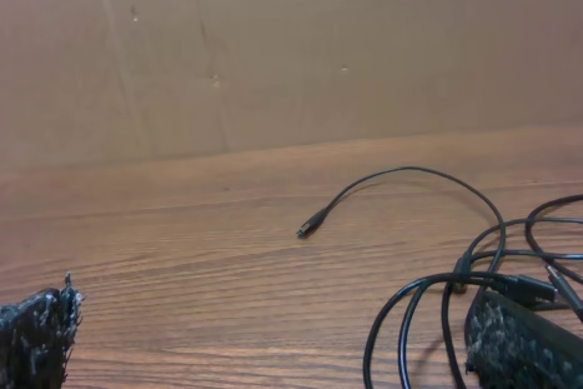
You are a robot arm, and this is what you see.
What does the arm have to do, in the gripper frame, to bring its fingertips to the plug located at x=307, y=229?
right: 3.1 cm, then down: 17.0 cm, then forward: 28.7 cm

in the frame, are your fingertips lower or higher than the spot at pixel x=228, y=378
higher

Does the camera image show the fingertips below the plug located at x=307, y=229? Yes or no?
yes

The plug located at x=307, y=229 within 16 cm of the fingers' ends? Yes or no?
no

